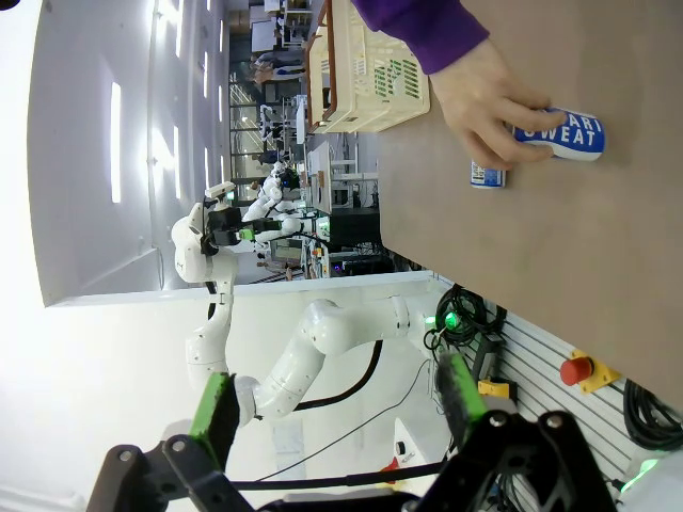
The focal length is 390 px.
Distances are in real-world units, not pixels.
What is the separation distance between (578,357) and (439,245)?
375 millimetres

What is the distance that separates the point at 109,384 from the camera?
73.18 inches

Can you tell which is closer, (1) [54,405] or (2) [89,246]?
(1) [54,405]

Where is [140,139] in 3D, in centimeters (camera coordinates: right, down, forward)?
(-203.4, -128.3, 342.9)

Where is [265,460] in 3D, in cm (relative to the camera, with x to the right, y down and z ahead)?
(-45.4, 121.0, 212.7)

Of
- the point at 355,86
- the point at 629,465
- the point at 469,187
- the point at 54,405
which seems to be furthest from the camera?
the point at 54,405

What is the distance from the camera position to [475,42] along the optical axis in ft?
0.907

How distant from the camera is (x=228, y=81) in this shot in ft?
19.538

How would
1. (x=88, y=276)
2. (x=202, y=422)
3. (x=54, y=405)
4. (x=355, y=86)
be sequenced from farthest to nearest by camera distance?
(x=88, y=276) > (x=54, y=405) > (x=355, y=86) > (x=202, y=422)

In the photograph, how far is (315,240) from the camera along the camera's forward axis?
10.668 feet

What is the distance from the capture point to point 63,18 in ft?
5.597

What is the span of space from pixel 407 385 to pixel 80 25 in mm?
3428

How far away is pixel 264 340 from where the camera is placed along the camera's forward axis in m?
2.003

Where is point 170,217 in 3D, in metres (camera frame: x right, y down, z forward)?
(-2.045, -0.574, 4.328)

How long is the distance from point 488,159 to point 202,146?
19.940 feet

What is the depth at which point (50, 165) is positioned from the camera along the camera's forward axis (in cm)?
184.6

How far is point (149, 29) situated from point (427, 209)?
4.285 m

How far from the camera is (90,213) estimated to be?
241.2cm

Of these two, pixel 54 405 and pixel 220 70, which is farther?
pixel 220 70

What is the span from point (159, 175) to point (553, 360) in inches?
171.62

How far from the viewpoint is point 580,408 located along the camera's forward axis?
1.718ft

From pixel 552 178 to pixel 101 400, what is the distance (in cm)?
238.1

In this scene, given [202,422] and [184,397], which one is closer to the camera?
[202,422]
